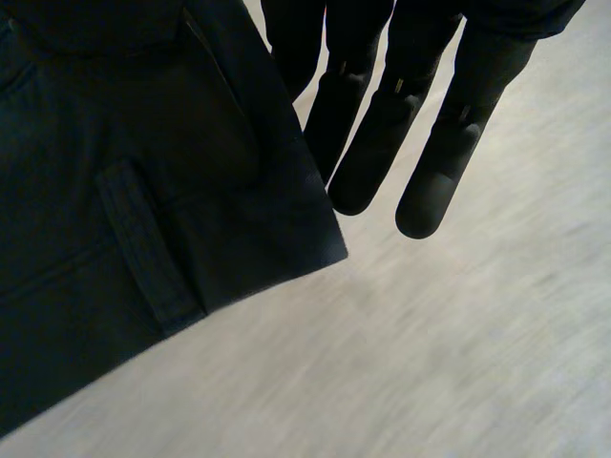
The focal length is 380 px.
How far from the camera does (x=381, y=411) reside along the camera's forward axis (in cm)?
50.4

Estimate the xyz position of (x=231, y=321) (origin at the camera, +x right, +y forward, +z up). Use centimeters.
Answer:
(-9.5, 50.6, -12.8)

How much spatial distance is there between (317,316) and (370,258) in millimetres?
117

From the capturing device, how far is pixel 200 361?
487mm

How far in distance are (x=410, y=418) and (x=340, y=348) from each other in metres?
0.131

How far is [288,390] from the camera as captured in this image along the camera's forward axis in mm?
494

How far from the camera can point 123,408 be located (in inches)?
18.11

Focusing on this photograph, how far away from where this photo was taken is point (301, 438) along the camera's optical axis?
1.578 feet

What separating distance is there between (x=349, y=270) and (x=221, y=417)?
0.846 feet

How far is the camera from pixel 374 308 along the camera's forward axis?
539mm

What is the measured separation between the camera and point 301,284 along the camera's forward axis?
0.535 metres

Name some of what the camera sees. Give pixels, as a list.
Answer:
- garment (154, 191)

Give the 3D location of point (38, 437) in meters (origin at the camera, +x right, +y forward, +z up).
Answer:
(-0.311, 0.440, -0.250)

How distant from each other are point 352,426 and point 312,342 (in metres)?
0.121

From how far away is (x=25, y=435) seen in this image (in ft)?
1.438
